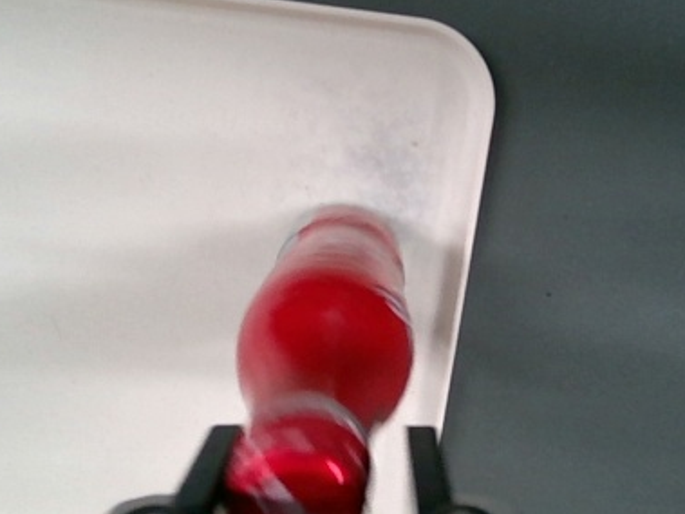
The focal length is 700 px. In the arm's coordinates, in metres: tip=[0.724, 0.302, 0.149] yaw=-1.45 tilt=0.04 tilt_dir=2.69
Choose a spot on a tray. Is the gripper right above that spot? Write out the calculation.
Tray: at (46, 178)
Going straight down, the gripper lands at: (313, 464)
Offset right in the image ≈ -0.132 m
Offset up in the image ≈ 0.050 m
Image right, in the arm's axes = (cos(yaw), sin(yaw)) = (cos(-1.45), sin(-1.45)) = (0.121, -0.993)
Image up, in the arm's axes = (-sin(yaw), cos(yaw)) = (0.993, 0.121)
Move = offset right × image right + offset up × image up = -0.132 × (0.121, -0.993) + 0.050 × (0.993, 0.121) = (0.034, 0.137) m
New position = tip + move = (0.724, 0.302) + (0.034, 0.137) = (0.758, 0.439) m
Length of the move = √(0.034² + 0.137²) = 0.141 m
Lined up (within 0.02 m)? 0.141 ≥ 0.02, so no
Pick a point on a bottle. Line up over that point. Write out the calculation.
Bottle: at (326, 333)
Going straight down, the gripper lands at: (313, 464)
Offset right in the image ≈ 0.002 m
Offset up in the image ≈ 0.022 m
Image right, in the arm's axes = (cos(yaw), sin(yaw)) = (cos(-1.45), sin(-1.45)) = (0.121, -0.993)
Image up, in the arm's axes = (-sin(yaw), cos(yaw)) = (0.993, 0.121)
Move = offset right × image right + offset up × image up = 0.002 × (0.121, -0.993) + 0.022 × (0.993, 0.121) = (0.022, 0.001) m
New position = tip + move = (0.724, 0.302) + (0.022, 0.001) = (0.746, 0.303) m
Length of the move = √(0.022² + 0.001²) = 0.022 m
Lined up to begin with (within 0.02 m)? 0.022 ≥ 0.02, so no
